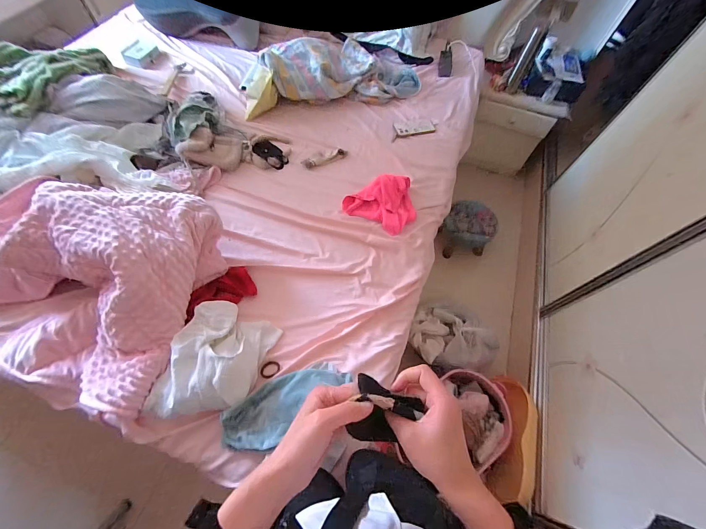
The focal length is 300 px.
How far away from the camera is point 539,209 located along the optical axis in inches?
64.13

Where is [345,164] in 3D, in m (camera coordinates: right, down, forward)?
(-0.027, -0.371, 1.103)

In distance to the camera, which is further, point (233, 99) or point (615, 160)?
point (233, 99)

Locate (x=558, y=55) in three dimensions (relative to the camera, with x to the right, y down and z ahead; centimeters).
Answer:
(108.8, -111.0, 157.9)

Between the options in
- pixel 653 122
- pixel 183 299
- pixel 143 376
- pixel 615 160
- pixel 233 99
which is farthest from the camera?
pixel 233 99

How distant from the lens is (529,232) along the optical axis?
1.638 metres

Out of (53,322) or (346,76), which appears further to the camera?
(346,76)

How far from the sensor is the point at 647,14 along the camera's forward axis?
1225 millimetres

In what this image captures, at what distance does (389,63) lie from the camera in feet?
4.711

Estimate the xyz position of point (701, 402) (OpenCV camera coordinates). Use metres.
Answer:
(0.710, 0.281, 0.606)

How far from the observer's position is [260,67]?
1.141 m

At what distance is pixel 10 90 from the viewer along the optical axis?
0.926 metres

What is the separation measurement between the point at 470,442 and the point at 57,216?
1.337m

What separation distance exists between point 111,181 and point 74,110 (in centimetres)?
30.0

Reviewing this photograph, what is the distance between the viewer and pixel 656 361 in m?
0.739

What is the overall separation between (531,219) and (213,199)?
1.630 metres

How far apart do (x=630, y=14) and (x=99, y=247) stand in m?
2.179

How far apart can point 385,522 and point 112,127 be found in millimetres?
1338

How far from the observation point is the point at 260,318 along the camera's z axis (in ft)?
2.550

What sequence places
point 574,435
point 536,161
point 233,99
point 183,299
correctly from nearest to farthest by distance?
point 183,299 → point 574,435 → point 233,99 → point 536,161

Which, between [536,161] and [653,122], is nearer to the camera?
[653,122]

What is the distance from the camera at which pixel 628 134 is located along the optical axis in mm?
1073

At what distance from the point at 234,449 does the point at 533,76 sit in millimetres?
2052
